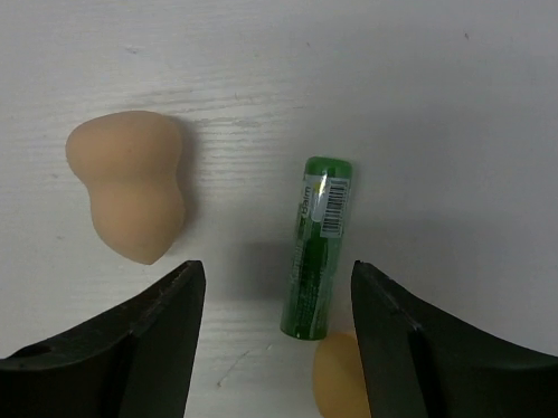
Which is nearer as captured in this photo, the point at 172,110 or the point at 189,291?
the point at 189,291

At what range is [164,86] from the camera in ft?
0.56

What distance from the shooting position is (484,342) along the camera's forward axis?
7.8 centimetres

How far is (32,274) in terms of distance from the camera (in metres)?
0.18

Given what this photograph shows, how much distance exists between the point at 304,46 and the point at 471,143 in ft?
0.24

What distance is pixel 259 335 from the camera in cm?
18.2

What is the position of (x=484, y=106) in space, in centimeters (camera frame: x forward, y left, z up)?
(16.6, -7.8, 3.9)

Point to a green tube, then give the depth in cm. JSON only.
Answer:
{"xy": [319, 248], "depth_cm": 15.9}

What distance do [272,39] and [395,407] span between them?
0.13 meters

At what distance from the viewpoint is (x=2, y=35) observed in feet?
0.56

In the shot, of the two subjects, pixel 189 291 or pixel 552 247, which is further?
pixel 552 247

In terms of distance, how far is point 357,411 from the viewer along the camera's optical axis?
0.15 metres

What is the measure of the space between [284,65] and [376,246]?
7.9cm

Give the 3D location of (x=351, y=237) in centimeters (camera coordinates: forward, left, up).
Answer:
(17.5, -2.9, -1.1)

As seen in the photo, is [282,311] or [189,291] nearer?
[189,291]

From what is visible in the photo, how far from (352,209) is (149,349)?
10.5 centimetres

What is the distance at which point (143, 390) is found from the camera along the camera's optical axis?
0.286ft

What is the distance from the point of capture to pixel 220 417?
7.39 inches
